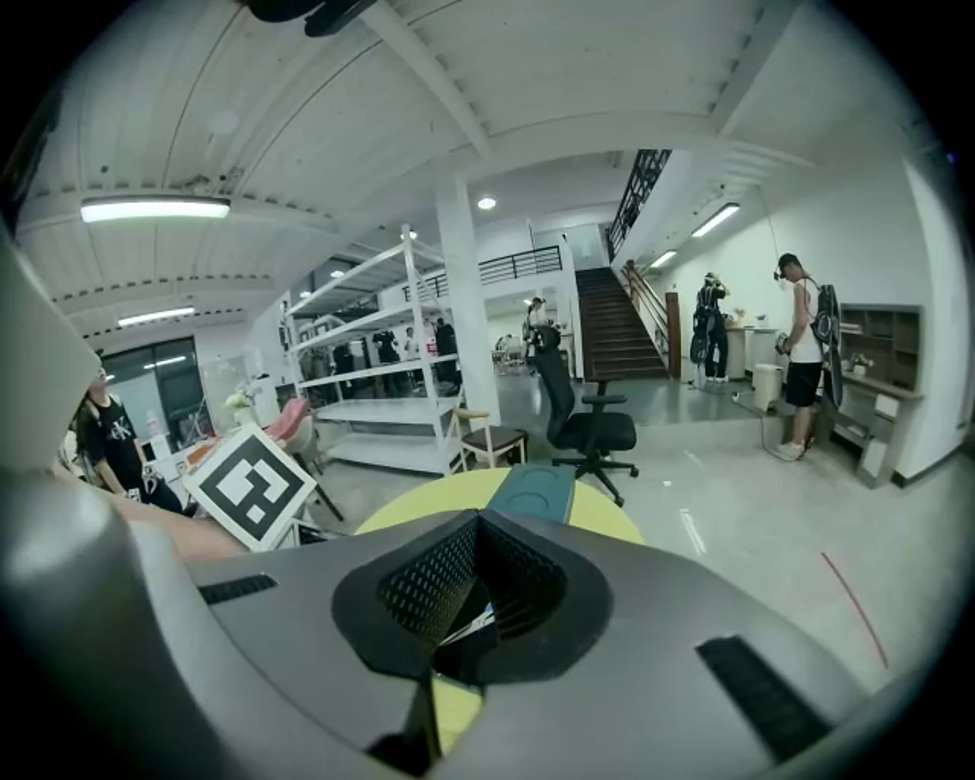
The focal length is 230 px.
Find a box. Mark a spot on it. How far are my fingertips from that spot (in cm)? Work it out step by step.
Where the fingertips would meet: at (468, 504), depth ≈ 10.7 cm
Box: at (535, 491), depth ≈ 43.8 cm
Ahead = object depth - fingertip depth = 43.8 - 10.7 = 33.1 cm
Right of the fingertips ≈ 11.3 cm
Down from the fingertips ≈ 13.9 cm
Total distance = √(ahead² + right² + down²) = √(33.1² + 11.3² + 13.9²) = 37.6 cm
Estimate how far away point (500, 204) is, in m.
4.84
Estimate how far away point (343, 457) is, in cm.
202.9
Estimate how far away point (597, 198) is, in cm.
451.5
